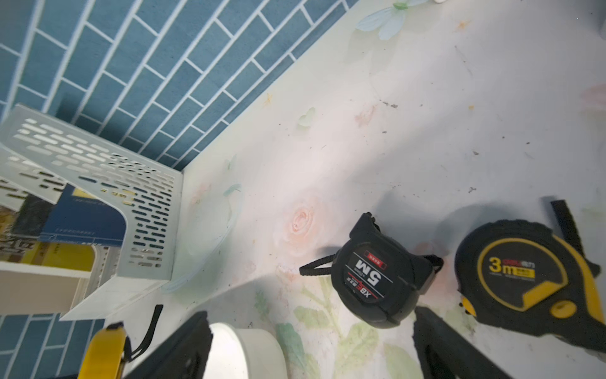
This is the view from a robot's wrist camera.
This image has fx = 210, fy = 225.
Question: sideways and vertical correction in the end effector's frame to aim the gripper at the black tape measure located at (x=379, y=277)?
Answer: Right 5.5 centimetres and down 3.5 centimetres.

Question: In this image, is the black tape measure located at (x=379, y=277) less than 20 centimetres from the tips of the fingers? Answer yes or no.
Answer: Yes.

